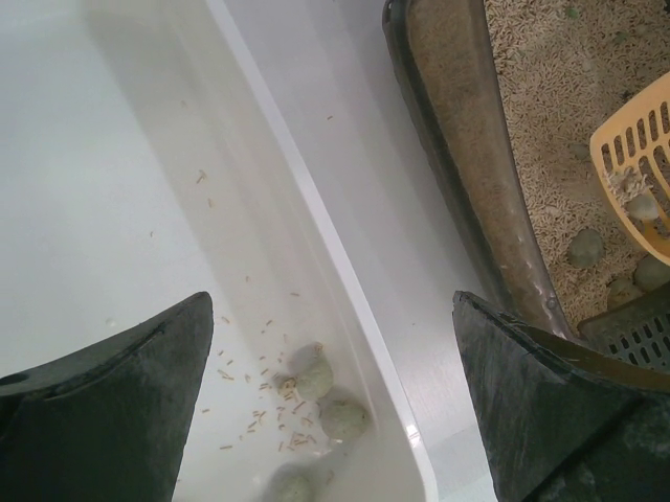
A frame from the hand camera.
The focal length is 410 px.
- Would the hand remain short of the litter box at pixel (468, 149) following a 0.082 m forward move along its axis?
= Yes
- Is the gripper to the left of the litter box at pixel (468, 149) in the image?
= Yes
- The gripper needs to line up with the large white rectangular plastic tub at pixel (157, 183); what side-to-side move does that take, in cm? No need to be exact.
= left by 13
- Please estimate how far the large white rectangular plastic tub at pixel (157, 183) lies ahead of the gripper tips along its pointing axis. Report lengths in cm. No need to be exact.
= 15
